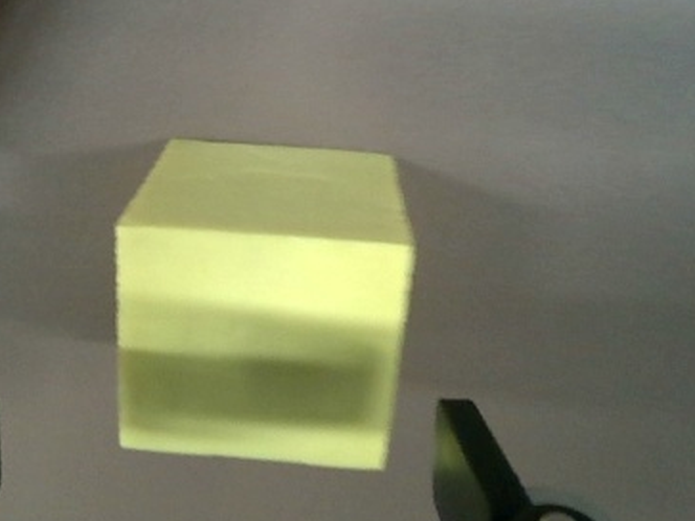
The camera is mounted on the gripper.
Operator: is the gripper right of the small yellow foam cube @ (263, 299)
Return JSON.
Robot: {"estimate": false}
